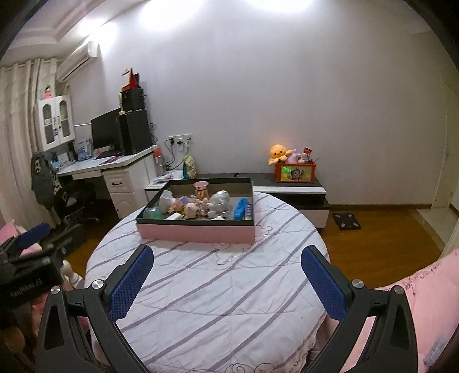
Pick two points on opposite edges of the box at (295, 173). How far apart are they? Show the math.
True span ≈ 14.7 cm
Opposite edges: (295, 163), (295, 182)
Apparent span = 182 − 163 = 19 px
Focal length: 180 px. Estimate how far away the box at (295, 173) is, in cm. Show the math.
Depth = focal length × true span / apparent span = 180 × 14.7 / 19 = 139.3 cm
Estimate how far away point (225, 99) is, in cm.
132.1
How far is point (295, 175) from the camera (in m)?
1.307
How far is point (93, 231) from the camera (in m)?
1.543
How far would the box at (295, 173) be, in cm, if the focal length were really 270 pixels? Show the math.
Depth = focal length × true span / apparent span = 270 × 14.7 / 19 = 208.9 cm
